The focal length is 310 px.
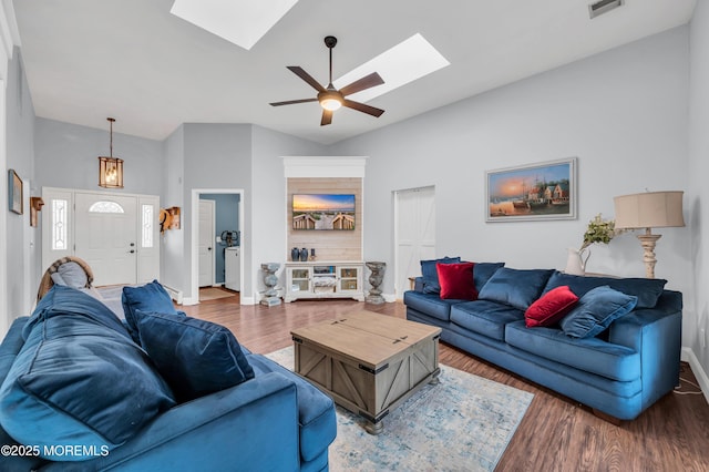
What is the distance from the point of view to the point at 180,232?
563cm

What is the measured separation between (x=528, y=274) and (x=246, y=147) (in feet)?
15.6

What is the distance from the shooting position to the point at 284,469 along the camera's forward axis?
1.21 m

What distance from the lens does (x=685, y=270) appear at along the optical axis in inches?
115

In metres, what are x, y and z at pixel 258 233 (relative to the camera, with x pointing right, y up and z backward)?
(-1.71, 0.05, -5.59)

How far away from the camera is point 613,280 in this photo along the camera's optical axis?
8.59ft

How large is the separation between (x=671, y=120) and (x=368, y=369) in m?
3.66

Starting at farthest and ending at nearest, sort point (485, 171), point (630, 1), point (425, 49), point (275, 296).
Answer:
1. point (275, 296)
2. point (485, 171)
3. point (425, 49)
4. point (630, 1)

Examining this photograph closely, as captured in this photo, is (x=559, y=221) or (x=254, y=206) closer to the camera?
(x=559, y=221)

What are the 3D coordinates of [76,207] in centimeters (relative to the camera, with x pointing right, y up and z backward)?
(-505, 51, -571)

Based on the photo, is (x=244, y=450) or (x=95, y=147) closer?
(x=244, y=450)

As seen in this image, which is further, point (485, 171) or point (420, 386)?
point (485, 171)

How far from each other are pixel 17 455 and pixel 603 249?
14.5 feet

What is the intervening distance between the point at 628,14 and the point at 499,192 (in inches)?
79.4

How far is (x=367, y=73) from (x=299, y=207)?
107 inches

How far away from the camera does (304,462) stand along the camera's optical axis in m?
1.32

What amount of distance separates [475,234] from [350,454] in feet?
11.2

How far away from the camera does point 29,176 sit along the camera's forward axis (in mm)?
4207

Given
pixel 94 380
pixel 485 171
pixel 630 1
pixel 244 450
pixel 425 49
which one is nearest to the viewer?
pixel 94 380

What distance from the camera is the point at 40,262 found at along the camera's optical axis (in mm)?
5305

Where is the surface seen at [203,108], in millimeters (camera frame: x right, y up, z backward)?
(-2317, 1960, -4805)

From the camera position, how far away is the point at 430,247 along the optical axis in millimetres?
5180

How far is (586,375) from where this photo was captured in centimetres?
217
